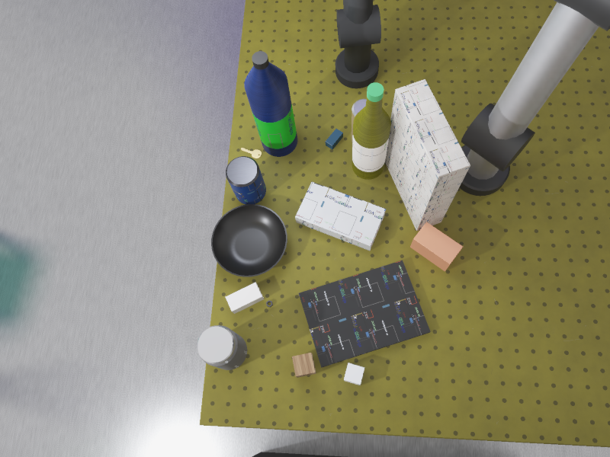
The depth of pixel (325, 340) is 105.4cm.
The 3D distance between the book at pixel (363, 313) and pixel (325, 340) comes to 9.7cm.
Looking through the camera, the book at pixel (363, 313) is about 106.7cm away.
